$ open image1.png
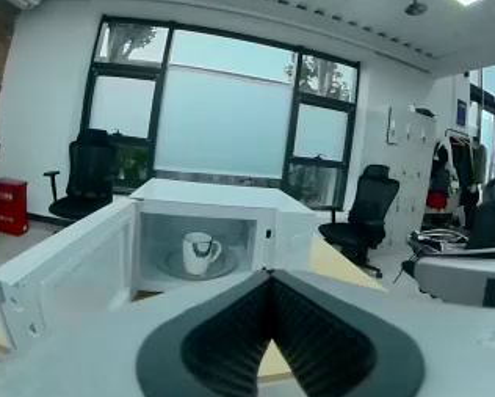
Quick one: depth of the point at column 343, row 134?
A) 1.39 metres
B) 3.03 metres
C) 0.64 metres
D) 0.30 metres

B) 3.03 metres

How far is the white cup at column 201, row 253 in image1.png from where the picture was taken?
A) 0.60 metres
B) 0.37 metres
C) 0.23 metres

A) 0.60 metres

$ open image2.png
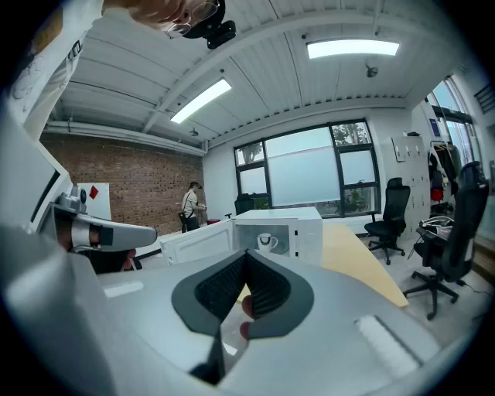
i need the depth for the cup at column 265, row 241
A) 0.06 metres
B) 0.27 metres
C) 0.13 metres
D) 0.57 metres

D) 0.57 metres

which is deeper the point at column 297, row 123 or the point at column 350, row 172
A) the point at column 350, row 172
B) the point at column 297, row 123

B) the point at column 297, row 123

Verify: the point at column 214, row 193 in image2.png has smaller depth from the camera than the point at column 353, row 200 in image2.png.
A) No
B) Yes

A) No

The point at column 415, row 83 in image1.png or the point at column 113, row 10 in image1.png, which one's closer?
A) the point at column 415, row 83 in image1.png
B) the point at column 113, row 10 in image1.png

B) the point at column 113, row 10 in image1.png

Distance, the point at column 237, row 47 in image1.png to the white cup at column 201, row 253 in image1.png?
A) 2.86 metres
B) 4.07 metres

A) 2.86 metres

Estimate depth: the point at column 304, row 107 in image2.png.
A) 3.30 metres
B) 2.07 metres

B) 2.07 metres

